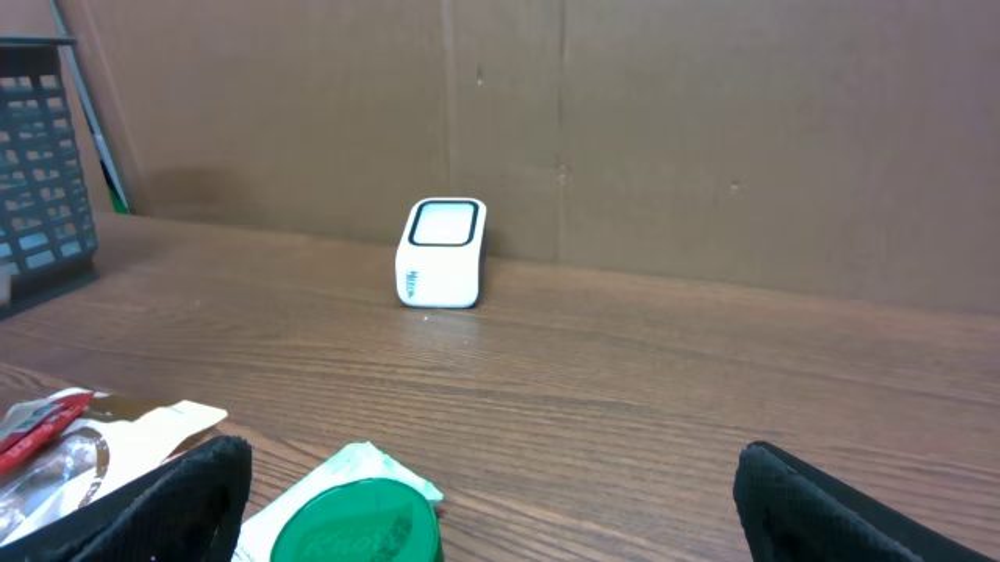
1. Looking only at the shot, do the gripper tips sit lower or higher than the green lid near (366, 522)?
Higher.
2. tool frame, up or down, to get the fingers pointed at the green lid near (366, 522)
Down.
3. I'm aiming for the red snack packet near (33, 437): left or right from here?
Left.
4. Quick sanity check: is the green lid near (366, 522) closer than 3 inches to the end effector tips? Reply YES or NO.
NO.
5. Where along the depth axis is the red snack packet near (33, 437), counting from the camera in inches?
About 13.1 inches.
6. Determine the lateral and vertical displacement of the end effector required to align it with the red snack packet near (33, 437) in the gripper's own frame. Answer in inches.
Left by 12.0 inches and down by 6.4 inches.
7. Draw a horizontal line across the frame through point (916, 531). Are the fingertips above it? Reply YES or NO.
YES.
